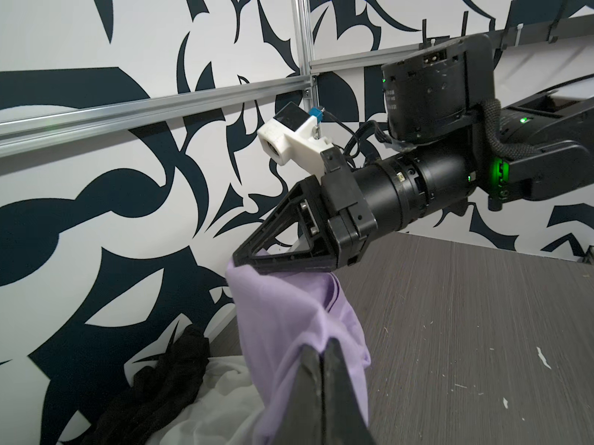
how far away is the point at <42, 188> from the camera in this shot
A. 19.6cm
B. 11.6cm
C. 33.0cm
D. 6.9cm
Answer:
C. 33.0cm
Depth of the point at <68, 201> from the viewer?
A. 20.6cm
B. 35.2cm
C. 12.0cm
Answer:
B. 35.2cm
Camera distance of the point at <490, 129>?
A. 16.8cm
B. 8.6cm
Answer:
A. 16.8cm
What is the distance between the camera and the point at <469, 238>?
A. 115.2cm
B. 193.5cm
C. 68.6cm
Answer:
C. 68.6cm
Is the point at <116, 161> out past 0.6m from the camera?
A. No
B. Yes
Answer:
A. No
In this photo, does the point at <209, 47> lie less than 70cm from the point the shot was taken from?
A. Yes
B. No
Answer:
A. Yes
